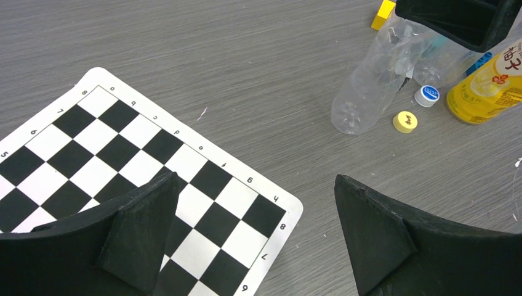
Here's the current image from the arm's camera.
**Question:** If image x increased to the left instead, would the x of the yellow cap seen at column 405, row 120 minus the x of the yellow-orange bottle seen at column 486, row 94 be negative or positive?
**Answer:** positive

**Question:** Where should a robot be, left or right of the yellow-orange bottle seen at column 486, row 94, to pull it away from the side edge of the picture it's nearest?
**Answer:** left

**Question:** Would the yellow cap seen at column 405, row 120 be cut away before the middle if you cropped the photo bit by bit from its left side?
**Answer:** no

